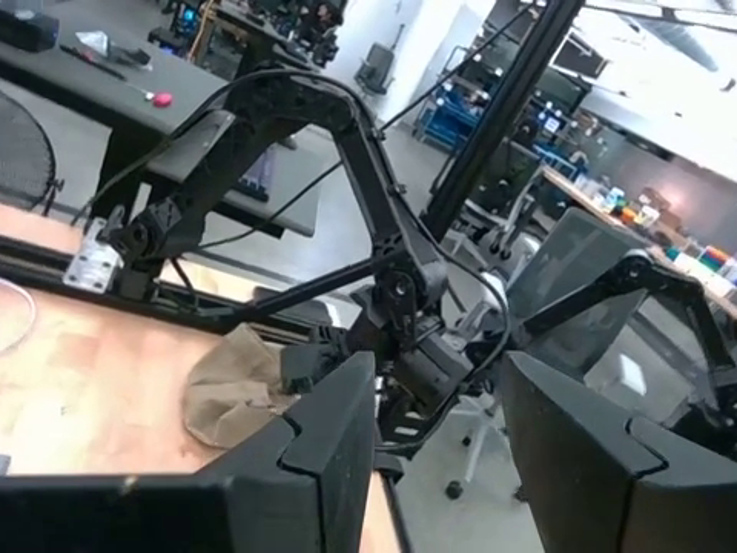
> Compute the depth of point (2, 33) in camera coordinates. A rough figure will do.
Depth: 37 inches.
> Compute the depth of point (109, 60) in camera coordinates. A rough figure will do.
Depth: 43 inches.
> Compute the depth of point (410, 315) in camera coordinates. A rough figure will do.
Depth: 20 inches.
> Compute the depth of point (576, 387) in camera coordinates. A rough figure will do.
Depth: 3 inches.
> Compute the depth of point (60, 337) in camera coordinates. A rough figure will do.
Depth: 24 inches.
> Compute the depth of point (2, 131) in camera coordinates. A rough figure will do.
Depth: 69 inches.
